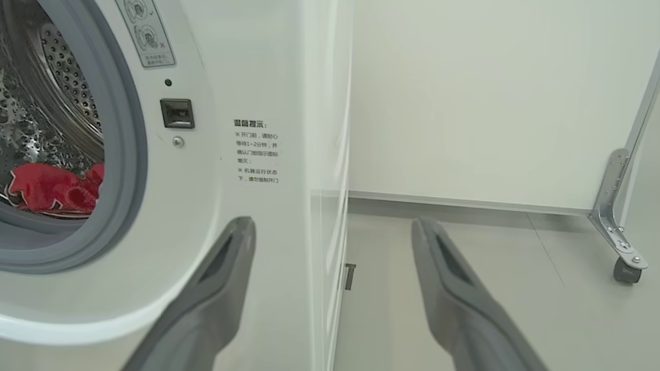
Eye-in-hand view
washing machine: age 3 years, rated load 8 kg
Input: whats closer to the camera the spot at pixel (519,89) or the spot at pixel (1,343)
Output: the spot at pixel (1,343)
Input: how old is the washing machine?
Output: 3 years
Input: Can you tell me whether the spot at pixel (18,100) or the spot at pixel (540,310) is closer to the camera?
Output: the spot at pixel (18,100)
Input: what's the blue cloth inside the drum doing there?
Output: the cloth in the drum is red, not blue, and it's just lying at the bottom.
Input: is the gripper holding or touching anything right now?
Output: no, it looks empty
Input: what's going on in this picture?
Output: a two-fingered gripper is open in front of a white front-loading washing machine, with a white board on a wheeled stand beside it.
